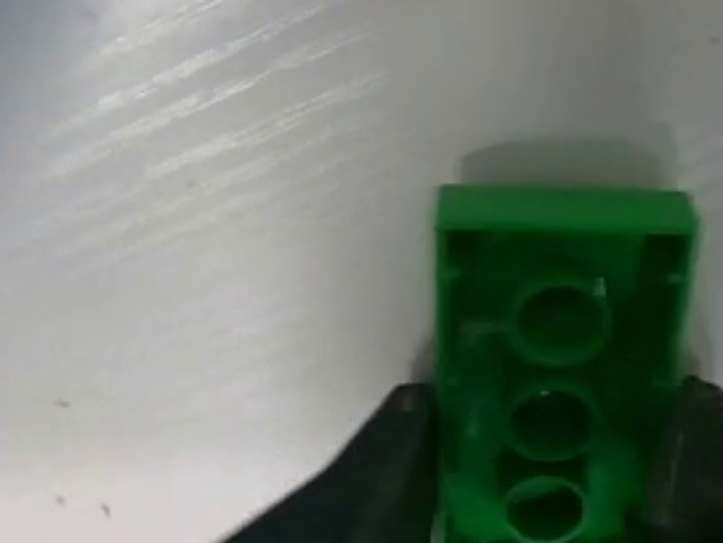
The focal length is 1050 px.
Quick one: depth of the spot at pixel 365,456 in centimeters? No need to be exact. -> 12cm
Going by depth from the camera, is the spot at pixel 243,363 the nearer one relative to the spot at pixel 580,171? (yes/no) -> no
So how far away from us is the spot at pixel 9,118 in this picture in centimeters? No need to be exact. -> 14cm
How far is the spot at pixel 182,158 from where the picture was taken in centimeters? No need to be exact. -> 14cm
